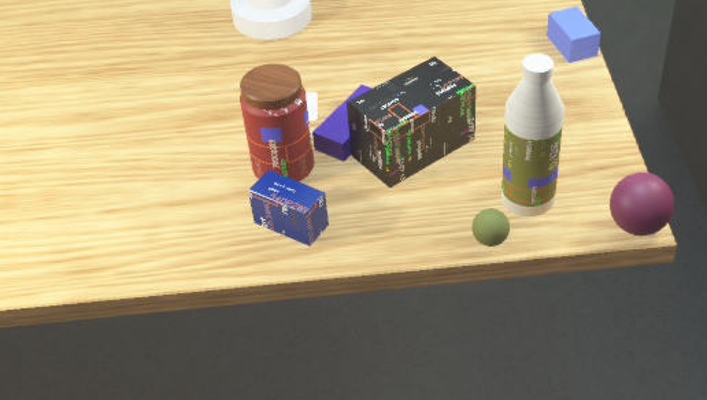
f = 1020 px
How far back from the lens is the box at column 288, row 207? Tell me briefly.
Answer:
1063 mm, roughly.
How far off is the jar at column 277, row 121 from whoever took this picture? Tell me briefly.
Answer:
Estimated at 1086 mm.
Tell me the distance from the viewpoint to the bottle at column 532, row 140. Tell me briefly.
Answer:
The depth is 1023 mm.
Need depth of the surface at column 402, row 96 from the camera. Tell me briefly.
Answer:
It's 1130 mm away.
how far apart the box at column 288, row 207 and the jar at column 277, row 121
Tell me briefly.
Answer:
Best guess: 94 mm.
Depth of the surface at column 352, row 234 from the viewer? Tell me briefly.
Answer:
About 1097 mm.
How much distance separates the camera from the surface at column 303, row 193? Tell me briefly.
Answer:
1074 mm.
